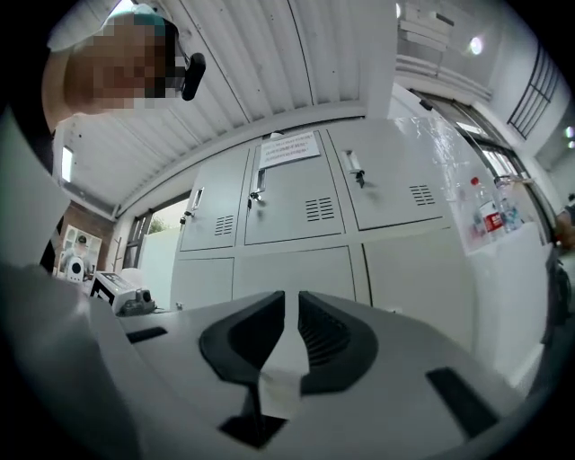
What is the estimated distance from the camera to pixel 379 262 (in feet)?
0.837

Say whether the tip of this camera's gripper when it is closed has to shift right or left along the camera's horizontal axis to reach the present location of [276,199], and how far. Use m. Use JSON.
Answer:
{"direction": "left", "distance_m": 0.033}

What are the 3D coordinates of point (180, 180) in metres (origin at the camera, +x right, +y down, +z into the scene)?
(-1.602, -0.691, 1.598)

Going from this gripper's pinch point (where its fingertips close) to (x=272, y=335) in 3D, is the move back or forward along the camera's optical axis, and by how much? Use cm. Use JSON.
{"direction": "back", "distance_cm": 2.1}

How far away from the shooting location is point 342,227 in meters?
0.305

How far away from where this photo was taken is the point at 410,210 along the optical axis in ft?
0.896

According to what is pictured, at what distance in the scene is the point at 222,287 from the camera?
1.069ft

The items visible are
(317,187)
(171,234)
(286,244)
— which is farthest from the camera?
(171,234)

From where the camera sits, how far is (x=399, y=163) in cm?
32.3

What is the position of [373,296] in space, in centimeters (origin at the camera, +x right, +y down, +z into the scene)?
(16.9, 14.0, 23.5)

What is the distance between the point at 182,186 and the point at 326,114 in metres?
2.162

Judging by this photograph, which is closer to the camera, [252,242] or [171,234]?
[252,242]

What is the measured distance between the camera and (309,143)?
1.435 feet

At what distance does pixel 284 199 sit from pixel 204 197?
1.137ft

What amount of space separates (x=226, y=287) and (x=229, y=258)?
0.265 ft

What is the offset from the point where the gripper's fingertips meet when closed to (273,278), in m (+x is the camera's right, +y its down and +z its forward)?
(-0.032, 0.064, 0.197)

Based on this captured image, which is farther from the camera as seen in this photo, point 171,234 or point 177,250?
point 171,234

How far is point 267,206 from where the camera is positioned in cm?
38.3

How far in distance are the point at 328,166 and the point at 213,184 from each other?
1.451 ft

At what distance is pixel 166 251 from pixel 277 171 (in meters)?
2.196

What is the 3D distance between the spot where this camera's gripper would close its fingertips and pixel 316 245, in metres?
0.211

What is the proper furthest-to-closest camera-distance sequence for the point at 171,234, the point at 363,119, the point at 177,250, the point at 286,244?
the point at 171,234, the point at 363,119, the point at 177,250, the point at 286,244

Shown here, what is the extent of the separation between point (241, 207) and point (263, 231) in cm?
12.3

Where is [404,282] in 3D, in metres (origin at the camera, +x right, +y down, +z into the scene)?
(0.241, 0.116, 0.225)

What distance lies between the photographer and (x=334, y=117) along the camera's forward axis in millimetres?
1111

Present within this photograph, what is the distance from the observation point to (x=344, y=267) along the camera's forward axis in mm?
273

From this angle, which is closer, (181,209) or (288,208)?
(288,208)
